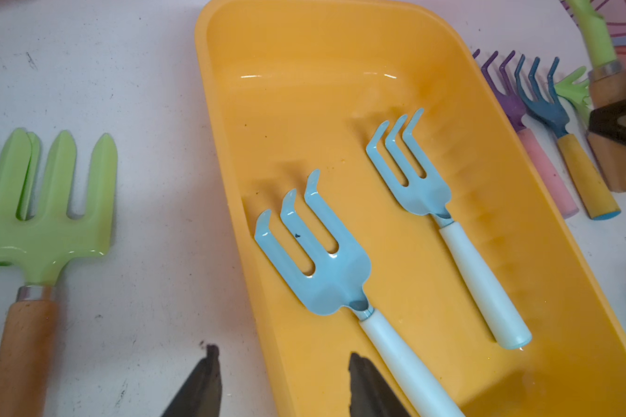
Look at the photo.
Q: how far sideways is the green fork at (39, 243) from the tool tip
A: Should be 0.146 meters to the left.
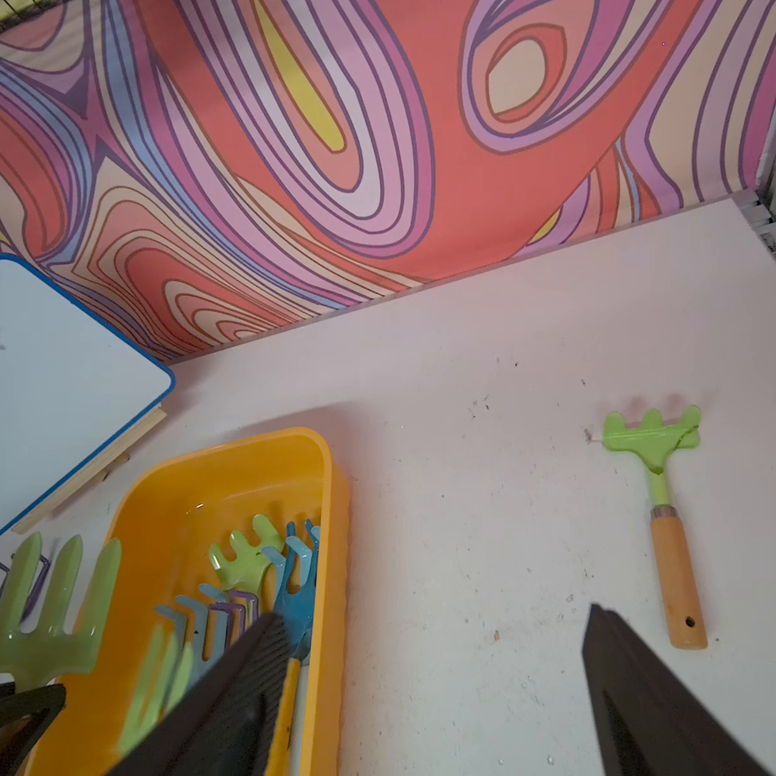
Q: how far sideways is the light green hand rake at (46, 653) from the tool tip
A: Should be 0.299 meters to the left.
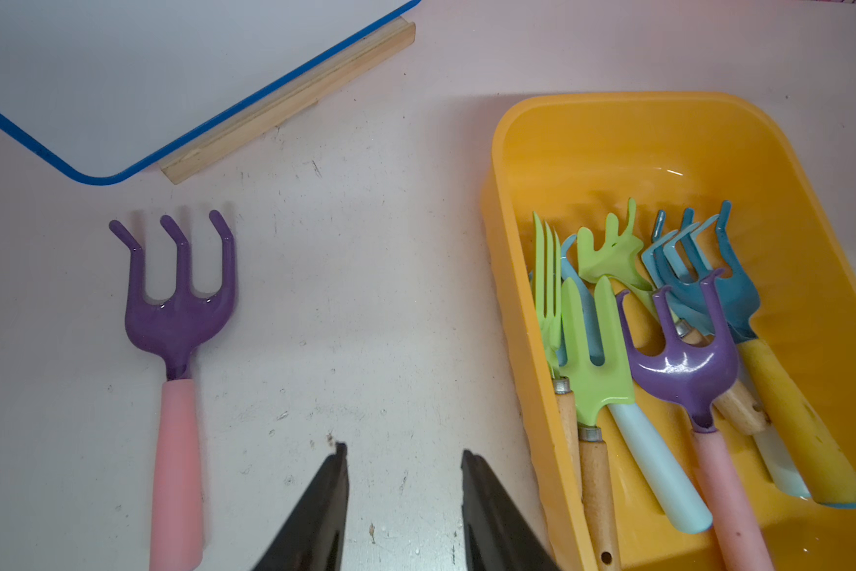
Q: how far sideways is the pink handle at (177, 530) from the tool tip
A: Should be 0.128 meters to the left.
